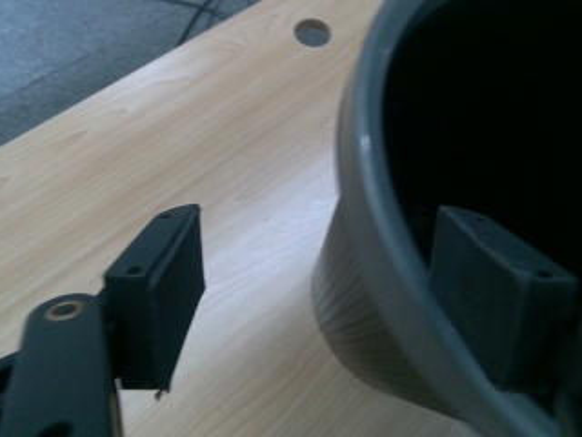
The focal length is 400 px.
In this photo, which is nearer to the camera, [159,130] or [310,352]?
[310,352]

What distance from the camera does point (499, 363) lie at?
3.00 inches

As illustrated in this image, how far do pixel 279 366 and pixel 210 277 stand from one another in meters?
0.108

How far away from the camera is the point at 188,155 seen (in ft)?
1.437

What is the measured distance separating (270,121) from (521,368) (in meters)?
0.420

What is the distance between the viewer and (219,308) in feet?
1.252

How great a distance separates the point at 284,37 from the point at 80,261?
365 mm

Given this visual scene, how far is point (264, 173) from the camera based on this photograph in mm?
438

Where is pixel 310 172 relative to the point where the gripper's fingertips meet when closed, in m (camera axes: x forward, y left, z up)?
(0.330, -0.014, 0.059)

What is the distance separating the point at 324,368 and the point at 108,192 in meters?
0.285

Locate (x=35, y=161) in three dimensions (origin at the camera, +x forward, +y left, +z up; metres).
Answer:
(0.419, 0.277, 0.062)

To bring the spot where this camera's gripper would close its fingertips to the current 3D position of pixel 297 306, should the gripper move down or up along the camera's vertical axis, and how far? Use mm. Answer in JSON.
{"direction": "down", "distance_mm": 79}

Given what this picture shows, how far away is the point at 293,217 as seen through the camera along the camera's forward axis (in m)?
0.423

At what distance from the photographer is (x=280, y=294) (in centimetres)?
39.2

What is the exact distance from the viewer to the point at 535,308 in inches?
2.78

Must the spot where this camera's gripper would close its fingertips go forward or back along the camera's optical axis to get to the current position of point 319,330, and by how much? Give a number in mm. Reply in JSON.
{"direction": "forward", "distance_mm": 270}

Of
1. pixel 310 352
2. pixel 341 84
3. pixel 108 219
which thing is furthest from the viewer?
pixel 341 84

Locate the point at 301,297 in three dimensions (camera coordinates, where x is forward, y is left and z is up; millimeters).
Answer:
(393, -10, -79)

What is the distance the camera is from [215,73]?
48.1 cm

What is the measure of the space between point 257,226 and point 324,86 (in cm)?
20.2

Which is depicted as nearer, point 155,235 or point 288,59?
point 155,235

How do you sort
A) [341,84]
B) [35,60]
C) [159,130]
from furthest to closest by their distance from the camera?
[35,60]
[341,84]
[159,130]

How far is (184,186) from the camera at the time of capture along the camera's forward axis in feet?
1.393

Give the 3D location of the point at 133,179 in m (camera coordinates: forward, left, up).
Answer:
(0.422, 0.170, 0.042)

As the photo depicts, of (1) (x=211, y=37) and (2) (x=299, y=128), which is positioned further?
(1) (x=211, y=37)

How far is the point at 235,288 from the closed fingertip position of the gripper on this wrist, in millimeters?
290

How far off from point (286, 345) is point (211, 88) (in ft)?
1.009
